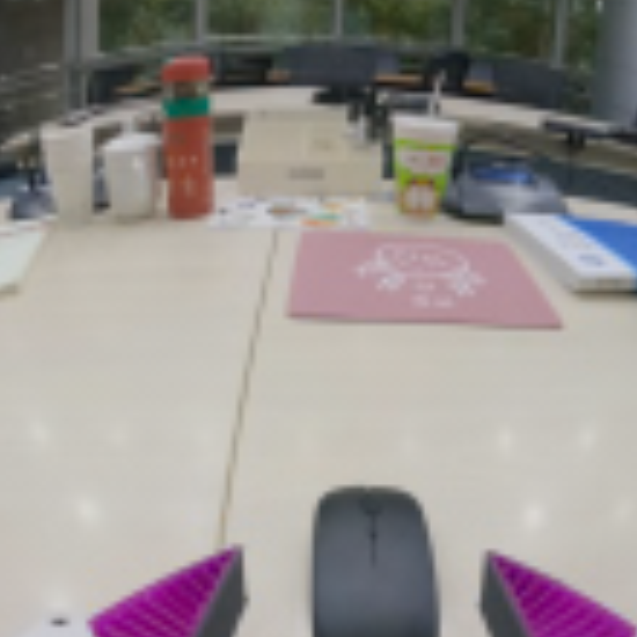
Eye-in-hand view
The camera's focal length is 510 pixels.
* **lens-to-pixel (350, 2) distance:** 14.7 ft.
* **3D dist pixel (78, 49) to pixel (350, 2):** 9.5 ft.
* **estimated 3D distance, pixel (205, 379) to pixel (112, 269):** 0.8 ft.
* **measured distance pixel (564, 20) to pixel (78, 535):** 20.0 ft.
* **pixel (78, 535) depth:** 0.8 ft.
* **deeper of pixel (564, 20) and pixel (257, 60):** Pixel (564, 20).
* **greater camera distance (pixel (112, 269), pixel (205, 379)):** Pixel (112, 269).
